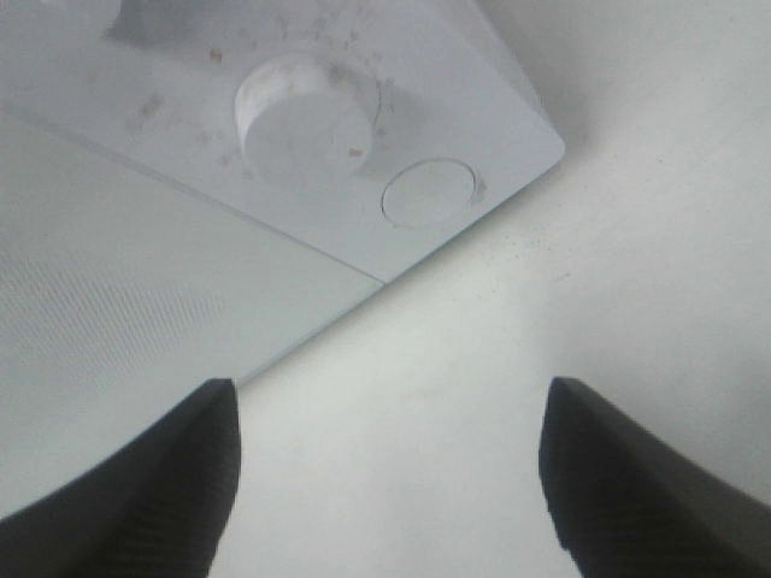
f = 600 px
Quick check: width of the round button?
3.6 cm
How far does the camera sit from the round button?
21.8 cm
